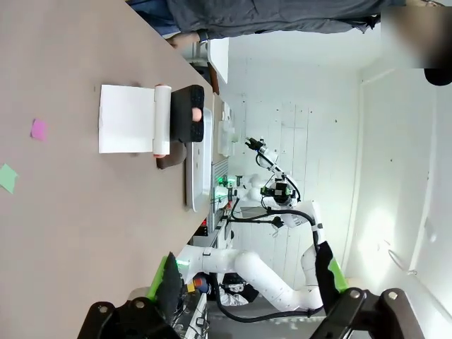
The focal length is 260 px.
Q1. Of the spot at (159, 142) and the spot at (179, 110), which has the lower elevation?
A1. The spot at (159, 142)

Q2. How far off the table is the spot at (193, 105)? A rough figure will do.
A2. About 14 cm

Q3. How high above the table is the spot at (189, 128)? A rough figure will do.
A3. About 13 cm

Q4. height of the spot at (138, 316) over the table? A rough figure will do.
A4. About 19 cm

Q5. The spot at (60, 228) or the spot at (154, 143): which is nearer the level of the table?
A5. The spot at (60, 228)

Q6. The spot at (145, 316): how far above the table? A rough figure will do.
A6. About 19 cm

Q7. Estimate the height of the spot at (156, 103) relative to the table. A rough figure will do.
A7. About 7 cm

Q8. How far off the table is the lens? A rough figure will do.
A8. About 23 cm

